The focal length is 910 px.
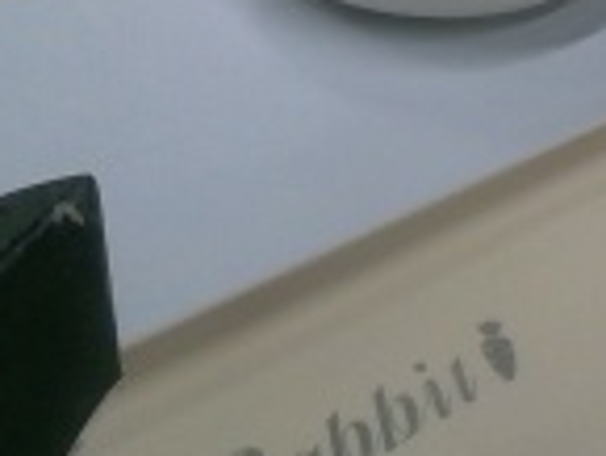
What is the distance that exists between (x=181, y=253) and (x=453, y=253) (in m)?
0.082

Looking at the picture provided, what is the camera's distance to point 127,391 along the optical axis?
239 millimetres

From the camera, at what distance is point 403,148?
31.3 cm

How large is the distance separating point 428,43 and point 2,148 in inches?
6.44

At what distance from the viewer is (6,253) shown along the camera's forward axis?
0.261 ft

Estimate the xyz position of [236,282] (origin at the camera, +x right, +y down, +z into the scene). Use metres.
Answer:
(-0.018, 0.015, 0.273)

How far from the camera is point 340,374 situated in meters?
0.239

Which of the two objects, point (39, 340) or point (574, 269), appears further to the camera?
point (574, 269)

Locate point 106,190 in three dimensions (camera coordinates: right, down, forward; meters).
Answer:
(-0.063, -0.013, 0.308)

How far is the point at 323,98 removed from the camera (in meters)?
0.339

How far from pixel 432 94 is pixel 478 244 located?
8.7 cm

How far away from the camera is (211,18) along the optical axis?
38.6 cm

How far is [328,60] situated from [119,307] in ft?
0.455

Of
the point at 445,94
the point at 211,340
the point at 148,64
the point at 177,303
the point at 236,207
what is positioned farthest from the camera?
the point at 148,64

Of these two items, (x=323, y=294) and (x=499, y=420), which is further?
(x=323, y=294)

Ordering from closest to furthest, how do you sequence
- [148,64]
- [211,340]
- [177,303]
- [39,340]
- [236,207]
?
1. [39,340]
2. [211,340]
3. [177,303]
4. [236,207]
5. [148,64]

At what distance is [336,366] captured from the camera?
0.791 feet

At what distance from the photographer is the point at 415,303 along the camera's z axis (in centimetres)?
25.5

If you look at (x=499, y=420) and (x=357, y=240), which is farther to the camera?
(x=357, y=240)

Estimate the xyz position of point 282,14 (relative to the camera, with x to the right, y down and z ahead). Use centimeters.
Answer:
(-0.8, -9.1, 38.5)

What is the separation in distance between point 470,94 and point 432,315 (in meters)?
0.115

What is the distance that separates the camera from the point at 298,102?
1.109 ft

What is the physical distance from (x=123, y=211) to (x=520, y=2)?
17.1 cm
